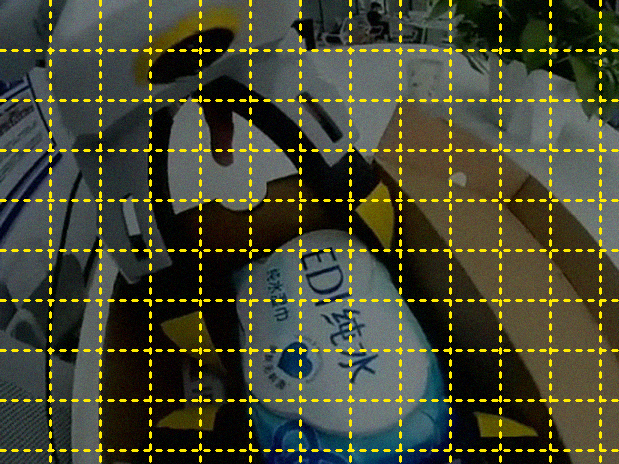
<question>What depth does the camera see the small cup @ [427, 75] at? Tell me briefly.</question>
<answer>The camera is 42.6 cm from the small cup @ [427, 75].</answer>
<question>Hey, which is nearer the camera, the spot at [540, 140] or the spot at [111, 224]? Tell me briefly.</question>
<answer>The spot at [111, 224] is closer to the camera.</answer>
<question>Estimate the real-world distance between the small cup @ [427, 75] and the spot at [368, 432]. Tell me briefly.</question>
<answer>Estimated: 52.6 cm.</answer>
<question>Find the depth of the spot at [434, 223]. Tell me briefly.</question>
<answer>The spot at [434, 223] sits about 11.7 cm away.</answer>
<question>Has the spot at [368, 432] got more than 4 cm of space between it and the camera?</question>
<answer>Yes.</answer>
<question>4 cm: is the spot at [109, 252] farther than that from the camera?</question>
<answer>Yes.</answer>
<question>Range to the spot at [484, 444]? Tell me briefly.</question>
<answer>It's 5.5 cm away.</answer>
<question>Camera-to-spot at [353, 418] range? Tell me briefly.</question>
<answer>It's about 8.6 cm away.</answer>
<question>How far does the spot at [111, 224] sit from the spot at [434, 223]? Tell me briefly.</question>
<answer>The distance is about 13.4 cm.</answer>
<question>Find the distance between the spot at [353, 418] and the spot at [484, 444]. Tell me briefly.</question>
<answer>Straight line: 4.8 cm.</answer>
